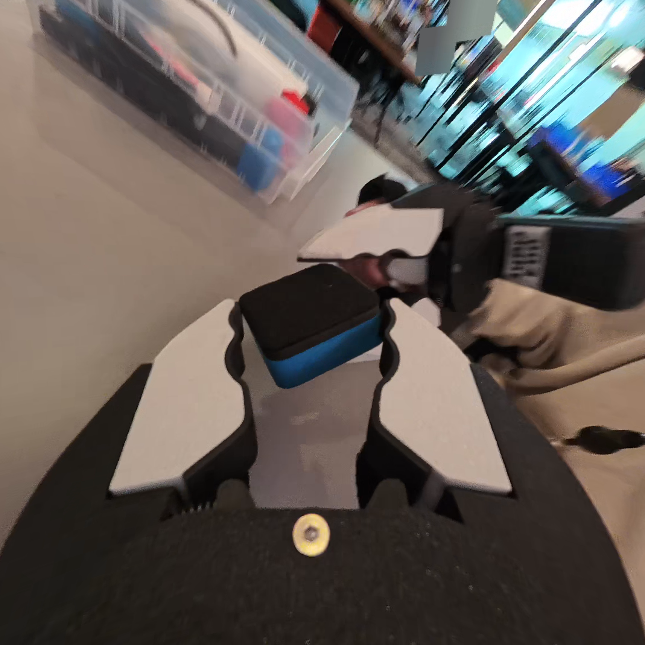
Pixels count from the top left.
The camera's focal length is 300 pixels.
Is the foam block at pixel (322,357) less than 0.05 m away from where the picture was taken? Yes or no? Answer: No
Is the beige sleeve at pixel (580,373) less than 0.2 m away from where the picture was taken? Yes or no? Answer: No
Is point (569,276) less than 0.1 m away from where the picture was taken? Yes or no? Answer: No
